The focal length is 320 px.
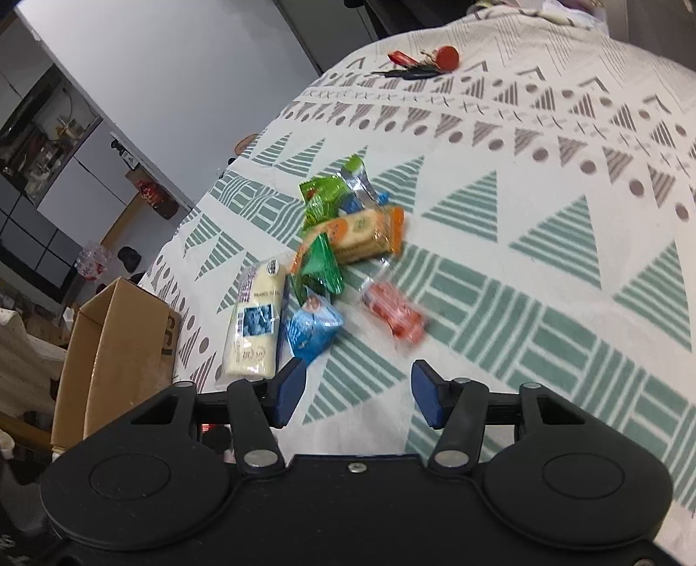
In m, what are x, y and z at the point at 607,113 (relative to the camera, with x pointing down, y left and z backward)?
(-0.177, -0.258, -0.222)

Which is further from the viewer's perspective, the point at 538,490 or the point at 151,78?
the point at 151,78

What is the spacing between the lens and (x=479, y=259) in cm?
22.0

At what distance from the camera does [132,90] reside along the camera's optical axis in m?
0.89

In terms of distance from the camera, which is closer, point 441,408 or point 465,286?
point 441,408

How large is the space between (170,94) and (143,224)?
3.621ft

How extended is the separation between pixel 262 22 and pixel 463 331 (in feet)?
5.39

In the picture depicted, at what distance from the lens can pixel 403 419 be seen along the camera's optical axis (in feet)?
0.61

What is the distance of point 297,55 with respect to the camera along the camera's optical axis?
1.32m

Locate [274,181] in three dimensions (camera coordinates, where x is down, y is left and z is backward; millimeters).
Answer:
(-140, 111, -410)

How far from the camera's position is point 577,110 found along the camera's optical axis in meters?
0.24

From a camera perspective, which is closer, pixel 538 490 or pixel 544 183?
pixel 538 490

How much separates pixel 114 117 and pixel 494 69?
1.34 meters

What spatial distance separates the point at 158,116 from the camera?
102.7cm

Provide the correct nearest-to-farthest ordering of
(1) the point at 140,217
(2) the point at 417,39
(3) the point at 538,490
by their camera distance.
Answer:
(3) the point at 538,490 → (2) the point at 417,39 → (1) the point at 140,217

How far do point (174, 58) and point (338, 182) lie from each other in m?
1.32

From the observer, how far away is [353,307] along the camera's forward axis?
0.821 feet

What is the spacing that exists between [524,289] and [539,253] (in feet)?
0.10

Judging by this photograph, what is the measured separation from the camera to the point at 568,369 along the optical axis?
156 millimetres

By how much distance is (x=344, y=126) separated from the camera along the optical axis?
0.40 meters

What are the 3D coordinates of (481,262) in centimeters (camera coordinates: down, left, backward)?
(-1.7, -8.8, -21.8)

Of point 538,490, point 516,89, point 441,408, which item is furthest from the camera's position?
point 516,89

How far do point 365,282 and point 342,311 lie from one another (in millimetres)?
29
